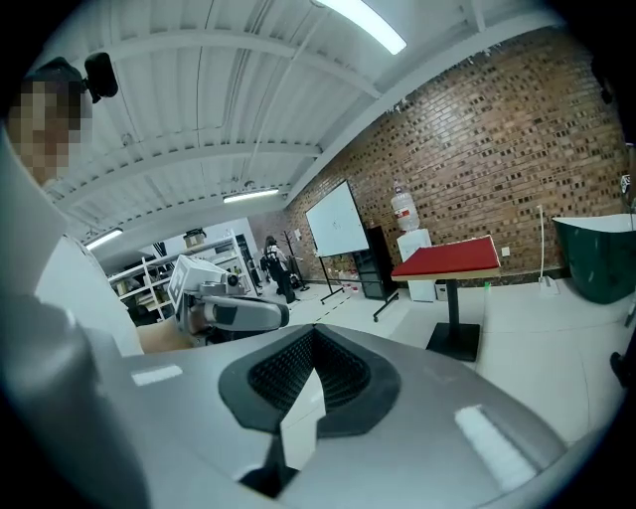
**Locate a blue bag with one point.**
I don't see a blue bag.

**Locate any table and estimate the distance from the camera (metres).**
(449, 259), 0.72 meters

